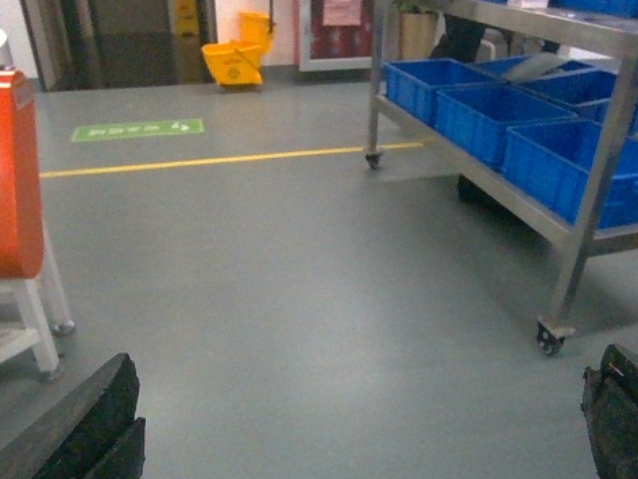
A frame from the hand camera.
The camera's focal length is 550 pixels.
[request] Figure out whether point (572,167) or point (634,385) is nearer the camera.
Options: point (634,385) | point (572,167)
[reply] point (634,385)
[request] dist point (463,89) to point (488,88)?
Options: 0.18 m | 0.11 m | 0.06 m | 0.04 m
[reply] 0.11 m
[request] Going by depth from the camera, is point (18,259) the nearer one relative to point (58,317)?
Options: No | Yes
[reply] Yes
